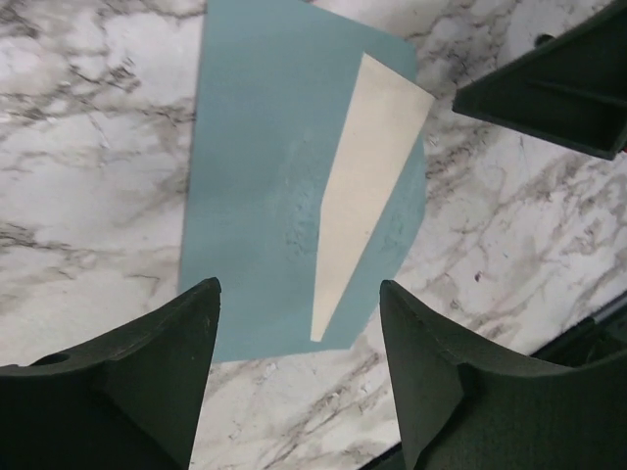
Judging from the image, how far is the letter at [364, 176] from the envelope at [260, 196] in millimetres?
The segment joining the letter at [364, 176] and the envelope at [260, 196] has a length of 75 mm.
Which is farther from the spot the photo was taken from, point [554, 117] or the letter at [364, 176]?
When point [554, 117] and the letter at [364, 176] are compared by camera distance, the farther is the letter at [364, 176].
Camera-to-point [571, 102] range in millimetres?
Seen from the camera, point [571, 102] lies at a depth of 182 mm.
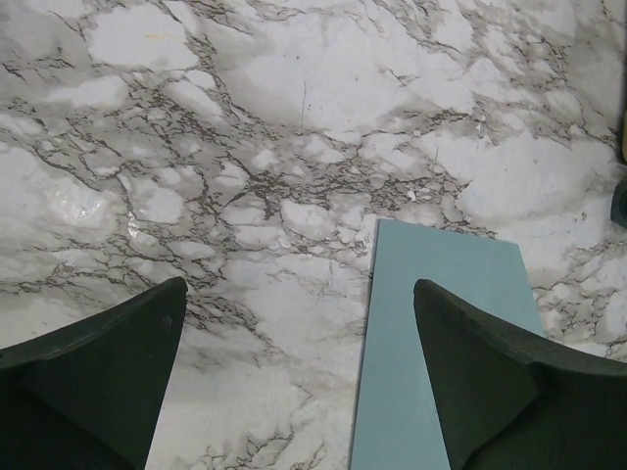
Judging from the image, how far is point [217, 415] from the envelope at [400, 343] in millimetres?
The segment joining point [217, 415] and the envelope at [400, 343] has a length of 134 mm.
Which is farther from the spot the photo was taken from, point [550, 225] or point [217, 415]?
When point [550, 225] and point [217, 415] are compared by camera distance, the farther is point [550, 225].
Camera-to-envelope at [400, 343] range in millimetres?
Seen from the camera, the envelope at [400, 343] lies at a depth of 280 mm.
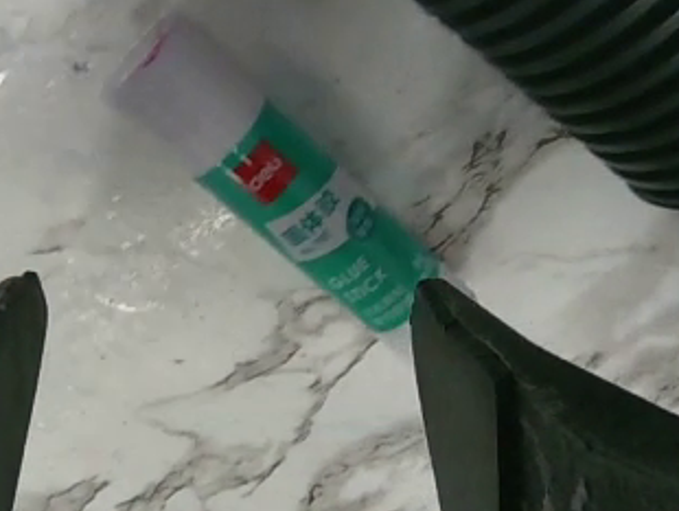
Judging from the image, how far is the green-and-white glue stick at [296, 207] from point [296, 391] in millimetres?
The segment joining the green-and-white glue stick at [296, 207] and point [296, 391] has a length of 58 mm.
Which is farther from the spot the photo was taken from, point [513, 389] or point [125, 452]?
When point [513, 389] and point [125, 452] are compared by camera distance, the farther is point [125, 452].
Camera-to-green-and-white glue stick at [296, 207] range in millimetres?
Seen from the camera, the green-and-white glue stick at [296, 207] lies at a depth of 153 mm.
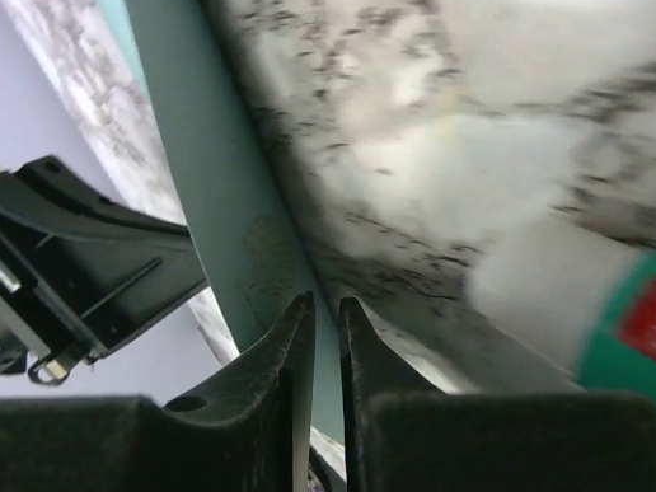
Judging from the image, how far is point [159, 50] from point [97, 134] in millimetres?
The segment joining point [159, 50] and point [97, 134] has a length of 438 mm.
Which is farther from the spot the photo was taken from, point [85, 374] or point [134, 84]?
When point [85, 374] and point [134, 84] are compared by camera distance, the farther is point [85, 374].
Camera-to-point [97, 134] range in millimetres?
Seen from the camera, point [97, 134] lies at a depth of 518 mm.
